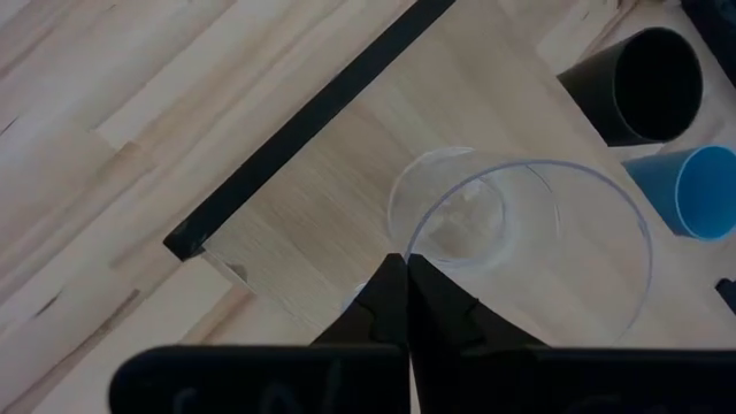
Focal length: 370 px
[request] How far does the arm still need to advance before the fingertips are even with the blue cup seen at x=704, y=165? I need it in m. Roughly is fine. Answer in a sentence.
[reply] The fingertips would draw level with the blue cup seen at x=704, y=165 after a forward move of 0.22 m.
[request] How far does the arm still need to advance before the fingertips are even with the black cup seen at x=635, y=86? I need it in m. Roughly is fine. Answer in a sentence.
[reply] The fingertips would draw level with the black cup seen at x=635, y=86 after a forward move of 0.21 m.
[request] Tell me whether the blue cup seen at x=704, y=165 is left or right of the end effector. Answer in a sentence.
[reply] Measured against the claw, the blue cup seen at x=704, y=165 lies right.
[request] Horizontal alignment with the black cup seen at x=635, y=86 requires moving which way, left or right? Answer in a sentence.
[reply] Horizontally, the black cup seen at x=635, y=86 is offset from the gripper to the right.
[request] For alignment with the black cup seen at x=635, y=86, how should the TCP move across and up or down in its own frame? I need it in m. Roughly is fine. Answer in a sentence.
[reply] The in-plane displacement from the gripper axis to the black cup seen at x=635, y=86 amounts to 0.20 m to the right and 0.05 m up.
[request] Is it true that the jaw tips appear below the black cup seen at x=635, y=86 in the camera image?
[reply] Yes.
